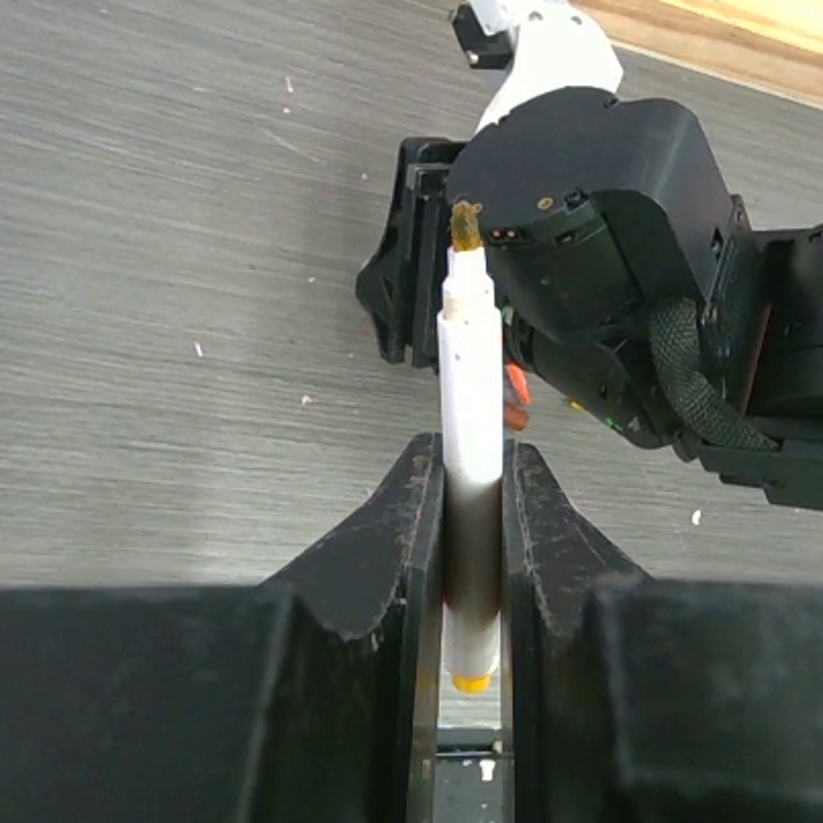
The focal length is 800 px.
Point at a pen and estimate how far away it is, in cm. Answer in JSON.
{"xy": [466, 352], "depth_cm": 11.3}
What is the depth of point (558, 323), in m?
0.237
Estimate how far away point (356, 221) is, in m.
0.441
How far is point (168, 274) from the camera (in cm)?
39.2
